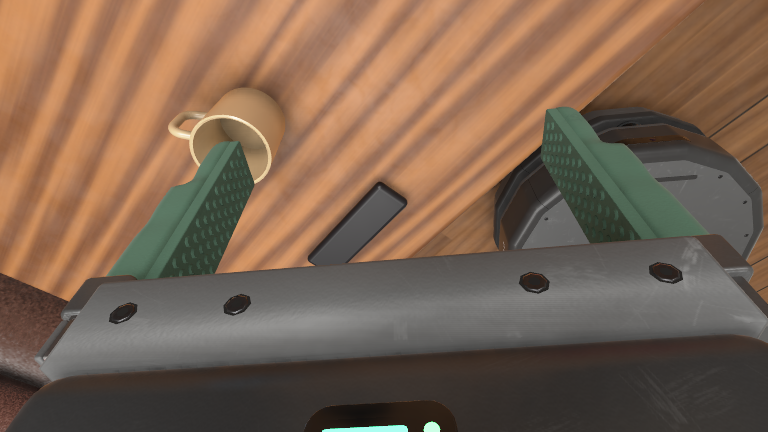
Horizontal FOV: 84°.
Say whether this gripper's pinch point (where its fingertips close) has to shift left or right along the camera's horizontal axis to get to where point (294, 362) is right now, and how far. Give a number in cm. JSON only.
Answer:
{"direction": "left", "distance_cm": 1.6}

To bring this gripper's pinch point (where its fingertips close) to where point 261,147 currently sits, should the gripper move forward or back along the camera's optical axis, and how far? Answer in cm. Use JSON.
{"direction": "forward", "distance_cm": 44.6}

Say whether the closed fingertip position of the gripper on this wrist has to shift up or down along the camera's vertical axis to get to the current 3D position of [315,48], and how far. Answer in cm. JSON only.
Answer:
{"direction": "up", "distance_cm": 18.2}

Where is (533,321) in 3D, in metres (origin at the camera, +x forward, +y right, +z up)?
(0.065, 0.022, -0.016)

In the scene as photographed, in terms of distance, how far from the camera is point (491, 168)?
628mm

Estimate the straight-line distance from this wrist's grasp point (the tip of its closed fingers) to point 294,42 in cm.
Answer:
42.6

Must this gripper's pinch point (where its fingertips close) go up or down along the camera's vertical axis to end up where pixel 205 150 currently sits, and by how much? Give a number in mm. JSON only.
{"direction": "up", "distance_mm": 57}

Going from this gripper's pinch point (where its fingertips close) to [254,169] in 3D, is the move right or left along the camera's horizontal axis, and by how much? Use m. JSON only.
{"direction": "left", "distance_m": 0.172}

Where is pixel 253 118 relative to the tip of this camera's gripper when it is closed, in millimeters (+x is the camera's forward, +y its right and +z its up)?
(339, -155, 88)

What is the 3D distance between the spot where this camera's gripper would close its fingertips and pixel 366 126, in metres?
0.442

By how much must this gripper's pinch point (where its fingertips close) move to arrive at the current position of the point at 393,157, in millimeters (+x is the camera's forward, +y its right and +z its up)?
(458, 11, 59)

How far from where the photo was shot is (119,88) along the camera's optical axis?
56.6cm

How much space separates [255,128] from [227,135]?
126mm

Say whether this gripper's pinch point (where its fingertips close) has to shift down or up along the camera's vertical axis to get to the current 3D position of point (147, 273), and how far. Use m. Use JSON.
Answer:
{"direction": "down", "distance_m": 0.039}

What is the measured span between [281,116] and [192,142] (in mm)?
119

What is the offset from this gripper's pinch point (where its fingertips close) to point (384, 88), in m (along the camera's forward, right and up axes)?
(0.398, -0.002, 0.141)

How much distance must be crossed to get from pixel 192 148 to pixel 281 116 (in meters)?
0.121

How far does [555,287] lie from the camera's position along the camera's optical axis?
0.069 m

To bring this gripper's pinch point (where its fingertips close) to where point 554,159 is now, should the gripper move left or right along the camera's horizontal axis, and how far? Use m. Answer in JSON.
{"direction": "right", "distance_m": 0.055}

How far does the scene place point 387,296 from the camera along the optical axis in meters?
0.072
